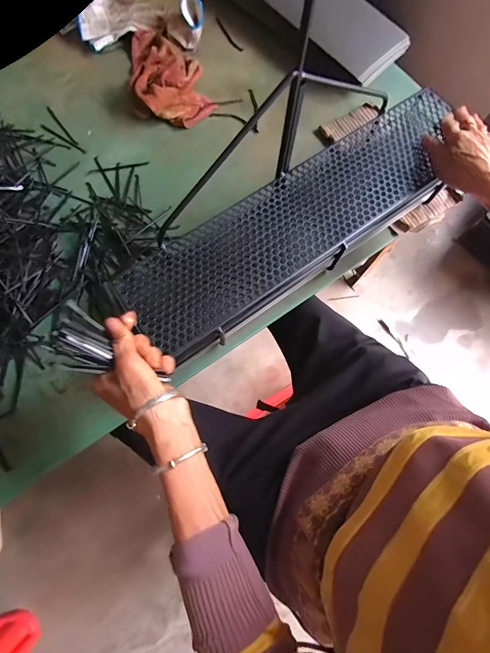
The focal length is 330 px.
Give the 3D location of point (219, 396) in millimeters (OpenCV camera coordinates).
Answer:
(-82, 226, 1052)

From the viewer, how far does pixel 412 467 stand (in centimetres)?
29.0

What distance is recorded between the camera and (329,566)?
11.26 inches

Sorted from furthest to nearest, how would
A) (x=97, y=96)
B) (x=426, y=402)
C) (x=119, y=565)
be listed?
(x=119, y=565) > (x=97, y=96) > (x=426, y=402)

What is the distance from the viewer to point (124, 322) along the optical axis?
1.128 ft

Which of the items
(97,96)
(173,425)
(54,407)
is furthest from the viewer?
(97,96)

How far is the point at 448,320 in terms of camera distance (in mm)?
1224

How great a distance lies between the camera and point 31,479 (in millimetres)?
455

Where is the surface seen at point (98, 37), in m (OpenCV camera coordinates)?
(-0.293, -0.581, 0.653)

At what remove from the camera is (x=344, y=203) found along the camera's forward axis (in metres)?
0.59

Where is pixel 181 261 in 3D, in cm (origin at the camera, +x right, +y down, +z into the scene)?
(-11.1, -11.4, 56.9)

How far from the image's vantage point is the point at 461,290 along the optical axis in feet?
4.14

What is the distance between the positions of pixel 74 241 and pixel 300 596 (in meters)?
0.60

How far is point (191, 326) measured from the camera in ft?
1.76

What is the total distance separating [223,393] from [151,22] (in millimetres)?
936

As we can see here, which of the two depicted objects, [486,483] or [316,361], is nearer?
[486,483]

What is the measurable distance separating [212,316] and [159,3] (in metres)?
0.73

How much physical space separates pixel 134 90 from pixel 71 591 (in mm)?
1243

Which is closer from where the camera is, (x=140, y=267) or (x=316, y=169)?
(x=140, y=267)

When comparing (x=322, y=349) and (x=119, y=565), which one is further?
(x=119, y=565)

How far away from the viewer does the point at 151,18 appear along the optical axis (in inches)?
26.23

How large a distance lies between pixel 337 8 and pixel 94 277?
2.450ft

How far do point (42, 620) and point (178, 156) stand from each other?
47.40 inches
